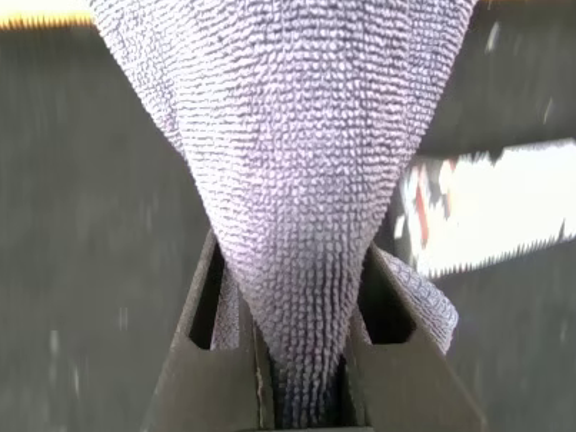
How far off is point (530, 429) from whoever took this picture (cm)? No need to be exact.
Maybe 31 cm.
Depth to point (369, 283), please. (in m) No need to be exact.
I'd say 0.10 m.
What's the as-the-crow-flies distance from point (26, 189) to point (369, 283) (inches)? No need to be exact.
I get 8 in.
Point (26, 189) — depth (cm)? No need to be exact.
Maybe 24 cm.
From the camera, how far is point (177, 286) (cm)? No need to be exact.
Point (177, 286) sits about 26 cm away.
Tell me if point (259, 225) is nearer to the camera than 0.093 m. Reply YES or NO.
YES
